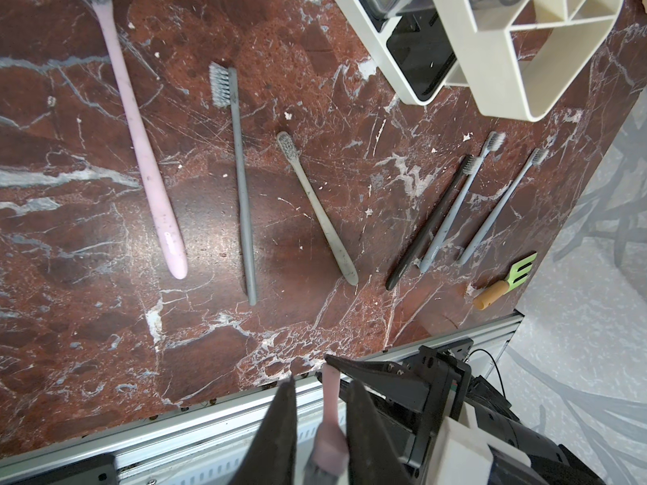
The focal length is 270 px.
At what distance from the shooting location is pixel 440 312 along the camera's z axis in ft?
1.542

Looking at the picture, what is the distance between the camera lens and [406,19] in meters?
0.204

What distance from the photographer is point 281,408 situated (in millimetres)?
80

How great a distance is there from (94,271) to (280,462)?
0.202 metres

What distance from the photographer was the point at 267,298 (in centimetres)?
27.9

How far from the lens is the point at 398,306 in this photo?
15.81 inches

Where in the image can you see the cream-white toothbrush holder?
(523,80)

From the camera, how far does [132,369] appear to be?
9.54 inches

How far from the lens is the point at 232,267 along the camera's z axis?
0.800ft

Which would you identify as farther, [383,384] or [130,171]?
[383,384]

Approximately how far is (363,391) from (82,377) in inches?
10.22

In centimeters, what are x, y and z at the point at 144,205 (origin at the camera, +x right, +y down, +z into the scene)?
(-12.6, -2.4, 19.0)

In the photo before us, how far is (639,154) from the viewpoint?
0.524 meters

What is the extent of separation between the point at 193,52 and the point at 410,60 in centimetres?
16.2

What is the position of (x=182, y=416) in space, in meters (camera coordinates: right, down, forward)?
(-0.157, 0.182, 0.303)

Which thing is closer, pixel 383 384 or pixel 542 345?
pixel 383 384

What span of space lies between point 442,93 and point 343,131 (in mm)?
115

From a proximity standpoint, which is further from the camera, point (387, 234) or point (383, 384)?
point (387, 234)
